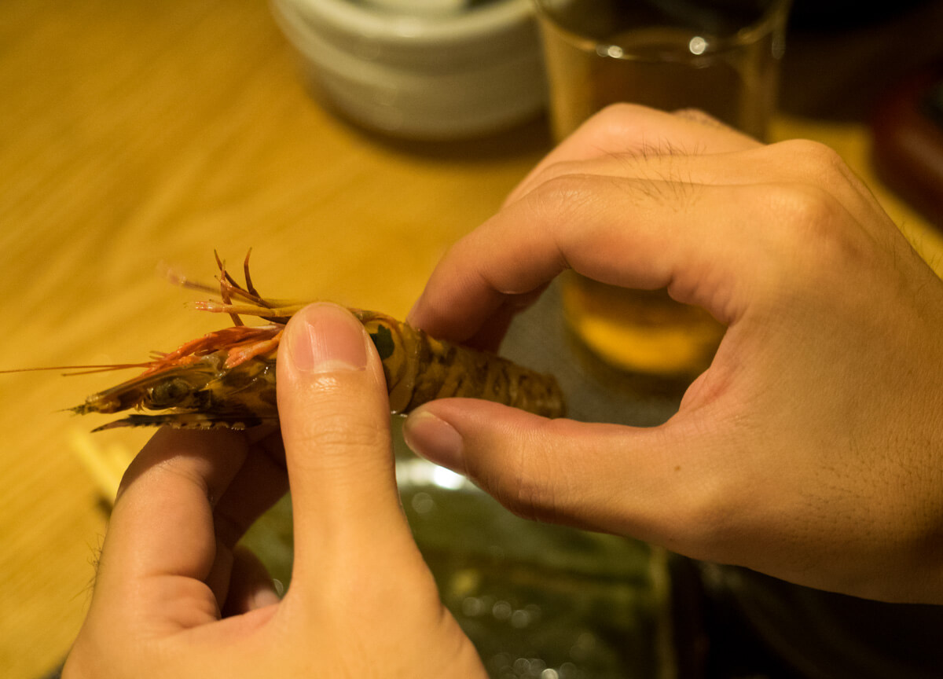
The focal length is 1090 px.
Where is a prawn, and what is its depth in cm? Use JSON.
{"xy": [251, 352], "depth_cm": 19.4}
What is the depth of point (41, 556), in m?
0.248
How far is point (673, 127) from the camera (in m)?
0.227
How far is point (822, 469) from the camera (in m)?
0.180
